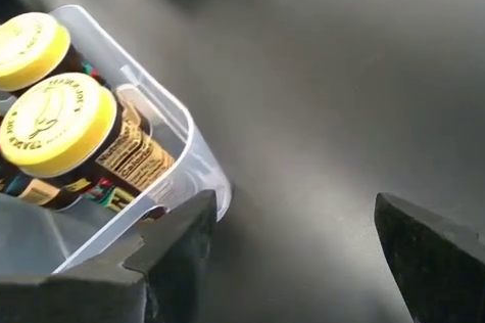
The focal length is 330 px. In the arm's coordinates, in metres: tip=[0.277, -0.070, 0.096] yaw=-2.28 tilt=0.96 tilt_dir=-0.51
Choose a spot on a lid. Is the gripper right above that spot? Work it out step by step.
Lid: at (56, 125)
Going straight down, the gripper lands at: (333, 272)
Error right in the picture ~ -0.100 m
Error up in the picture ~ 0.040 m
Picture right, in the arm's axes = (cos(yaw), sin(yaw)) = (cos(-2.28), sin(-2.28)) = (-0.651, -0.759)
Picture up, in the arm's axes = (-sin(yaw), cos(yaw)) = (0.759, -0.651)
Move = error right * picture right + error up * picture up = -0.100 * (-0.651, -0.759) + 0.040 * (0.759, -0.651) = (0.095, 0.050) m
Target = tip + move = (0.277, -0.070) + (0.095, 0.050) = (0.372, -0.020) m
Distance to move = sqrt(0.095**2 + 0.050**2) = 0.107 m
Lined up (within 0.02 m)? 0.107 >= 0.02, so no
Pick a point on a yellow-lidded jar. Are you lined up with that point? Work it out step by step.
Yellow-lidded jar: at (70, 140)
Going straight down, the gripper lands at: (333, 272)
Error right in the picture ~ -0.093 m
Error up in the picture ~ 0.033 m
Picture right, in the arm's axes = (cos(yaw), sin(yaw)) = (cos(-2.28), sin(-2.28)) = (-0.651, -0.759)
Picture up, in the arm's axes = (-sin(yaw), cos(yaw)) = (0.759, -0.651)
Move = error right * picture right + error up * picture up = -0.093 * (-0.651, -0.759) + 0.033 * (0.759, -0.651) = (0.086, 0.049) m
Target = tip + move = (0.277, -0.070) + (0.086, 0.049) = (0.363, -0.021) m
Distance to move = sqrt(0.086**2 + 0.049**2) = 0.099 m
Lined up (within 0.02 m)? 0.099 >= 0.02, so no
